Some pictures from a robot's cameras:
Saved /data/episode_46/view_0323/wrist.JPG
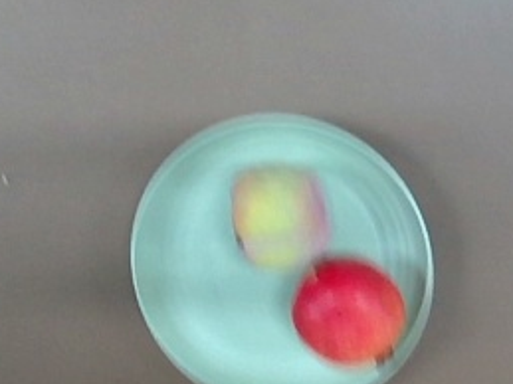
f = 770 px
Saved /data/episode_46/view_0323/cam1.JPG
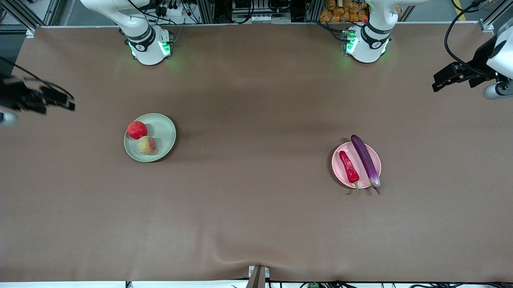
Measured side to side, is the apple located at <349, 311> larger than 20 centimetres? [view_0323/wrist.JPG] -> no
